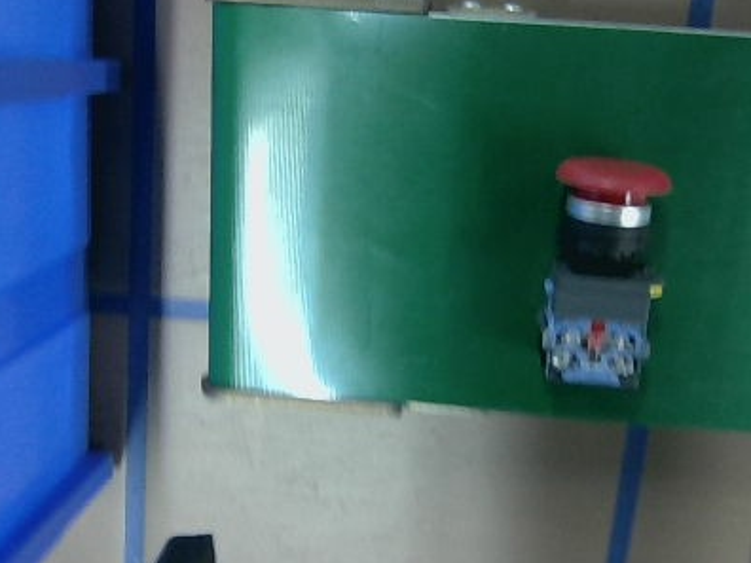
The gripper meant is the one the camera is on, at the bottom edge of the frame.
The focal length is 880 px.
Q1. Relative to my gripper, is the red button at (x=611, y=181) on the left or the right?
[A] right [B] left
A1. A

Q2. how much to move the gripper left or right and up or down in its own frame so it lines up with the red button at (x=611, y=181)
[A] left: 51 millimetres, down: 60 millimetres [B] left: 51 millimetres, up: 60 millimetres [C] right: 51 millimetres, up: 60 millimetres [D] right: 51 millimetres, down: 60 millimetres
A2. C

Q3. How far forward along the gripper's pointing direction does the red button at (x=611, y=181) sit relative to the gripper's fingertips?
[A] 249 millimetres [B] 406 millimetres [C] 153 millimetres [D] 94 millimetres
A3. C

